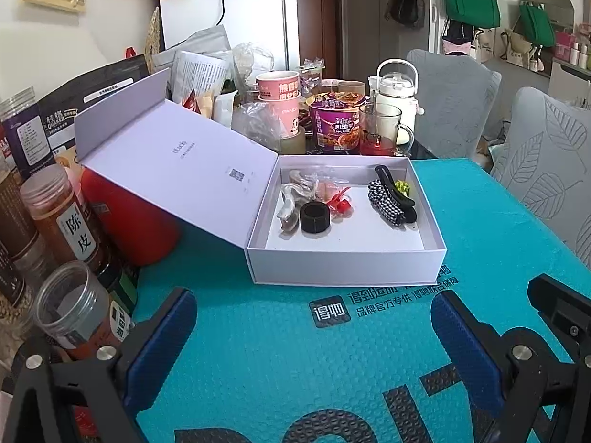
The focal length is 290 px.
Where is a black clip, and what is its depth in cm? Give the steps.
Pixel: (389, 200)
Edges: (375, 210), (400, 190)
Size in pixels = sqrt((400 - 375)^2 + (210 - 190)^2) = 32 px
Real size: about 4.9 cm
Depth = focal length * real size / size in pixels = 290 * 4.9 / 32 = 44.4 cm
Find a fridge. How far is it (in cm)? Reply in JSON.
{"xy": [235, 22], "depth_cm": 88.5}
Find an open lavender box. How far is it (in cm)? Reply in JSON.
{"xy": [346, 265], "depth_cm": 31.2}
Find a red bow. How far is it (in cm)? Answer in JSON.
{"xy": [341, 203], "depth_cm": 43.2}
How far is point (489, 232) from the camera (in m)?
0.39
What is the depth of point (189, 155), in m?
0.36
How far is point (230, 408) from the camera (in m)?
0.21
